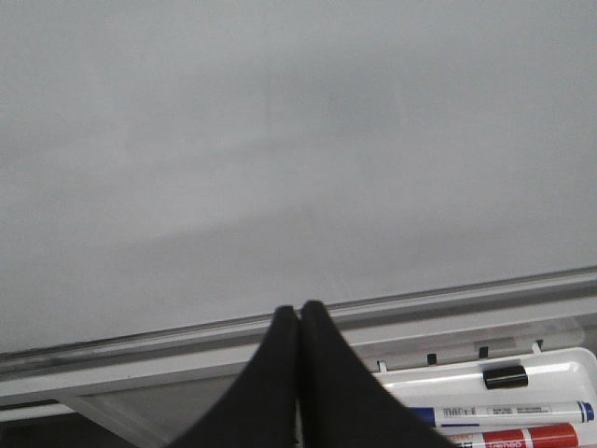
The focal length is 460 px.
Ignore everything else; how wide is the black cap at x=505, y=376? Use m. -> 0.017 m
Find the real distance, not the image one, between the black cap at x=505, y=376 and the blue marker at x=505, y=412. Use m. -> 0.027 m
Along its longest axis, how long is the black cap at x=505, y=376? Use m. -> 0.033 m
